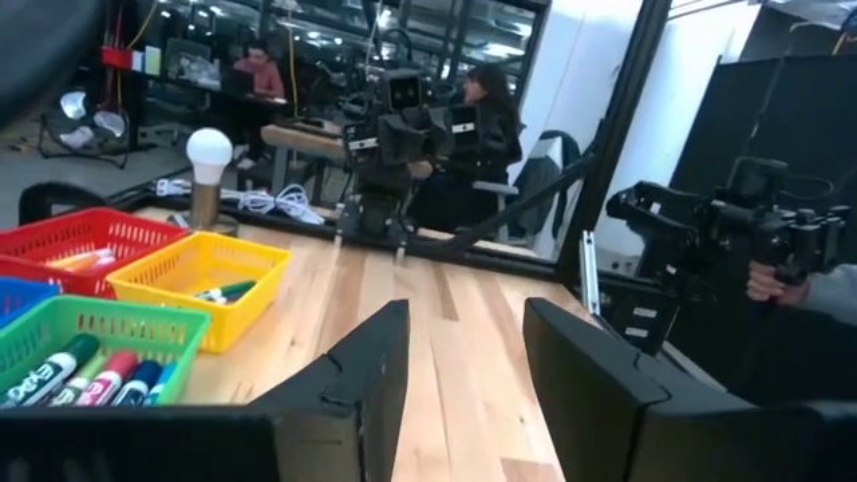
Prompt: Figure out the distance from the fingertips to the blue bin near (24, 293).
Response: Roughly 38.7 cm

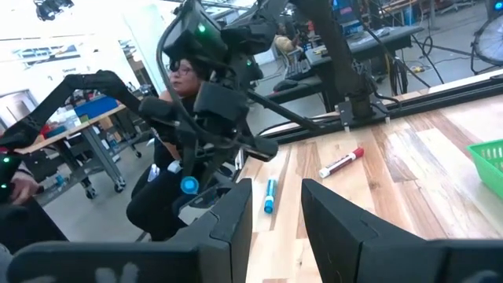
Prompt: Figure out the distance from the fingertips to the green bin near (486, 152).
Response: Roughly 44.7 cm

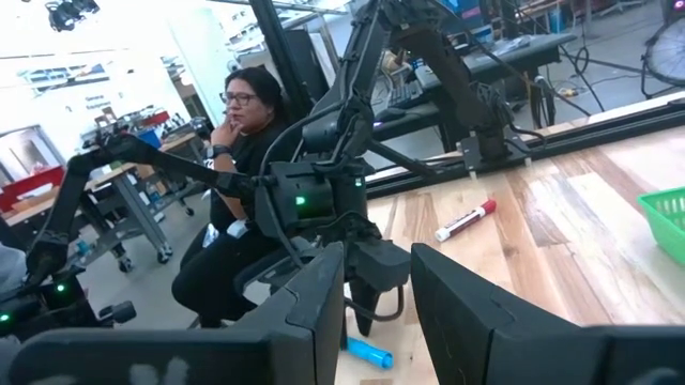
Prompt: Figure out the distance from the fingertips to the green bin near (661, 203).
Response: Roughly 44.7 cm

